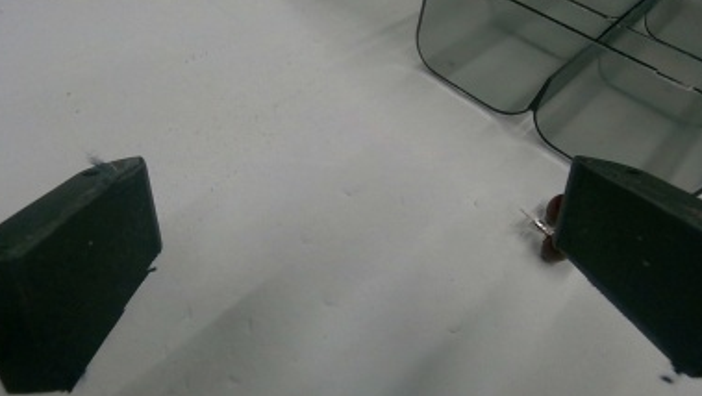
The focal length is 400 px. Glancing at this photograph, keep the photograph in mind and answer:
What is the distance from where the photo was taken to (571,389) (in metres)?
0.11

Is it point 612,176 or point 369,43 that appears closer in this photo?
point 612,176

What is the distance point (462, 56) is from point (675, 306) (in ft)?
0.42

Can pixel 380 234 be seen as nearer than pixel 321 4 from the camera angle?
Yes

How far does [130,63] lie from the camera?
16.8 cm

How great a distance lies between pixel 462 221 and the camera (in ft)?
0.46

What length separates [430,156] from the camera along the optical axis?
156mm

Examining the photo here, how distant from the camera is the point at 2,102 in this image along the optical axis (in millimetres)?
147

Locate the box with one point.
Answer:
[595,58]

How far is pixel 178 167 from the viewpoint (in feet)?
0.46

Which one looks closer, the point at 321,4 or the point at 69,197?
the point at 69,197

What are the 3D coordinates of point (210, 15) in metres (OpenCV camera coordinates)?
(-0.070, -0.090, 0.195)

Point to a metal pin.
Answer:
(545, 226)

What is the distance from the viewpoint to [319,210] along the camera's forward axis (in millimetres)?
136

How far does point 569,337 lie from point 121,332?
127 millimetres

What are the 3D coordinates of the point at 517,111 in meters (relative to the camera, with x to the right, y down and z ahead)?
(0.069, -0.036, 0.168)

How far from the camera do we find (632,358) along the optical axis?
118 millimetres

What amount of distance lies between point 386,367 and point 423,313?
1.9cm
